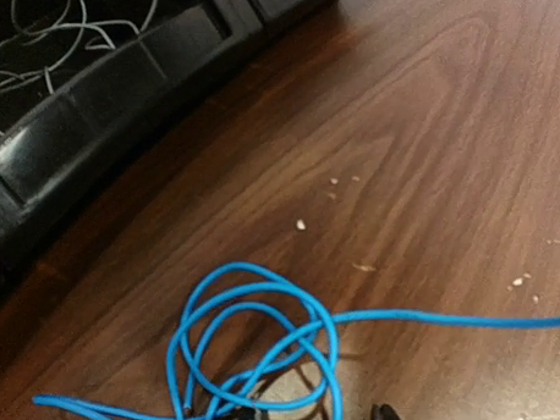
How much more distant than the bin located at (x=97, y=137) is the worktop located at (x=464, y=125)?
Options: 1.0 inches | 2.1 inches

2.1 inches

which is deeper the spot at (x=247, y=78) or the spot at (x=159, y=165)
Options: the spot at (x=247, y=78) | the spot at (x=159, y=165)

the spot at (x=247, y=78)

From this vantage point, how far off is the spot at (x=246, y=402)?
Options: 5.7 inches | 8.4 inches | 2.6 inches | 3.9 inches

3.9 inches

hey which is further back, the spot at (x=506, y=60) or the spot at (x=483, y=169)
Options: the spot at (x=506, y=60) | the spot at (x=483, y=169)

the spot at (x=506, y=60)

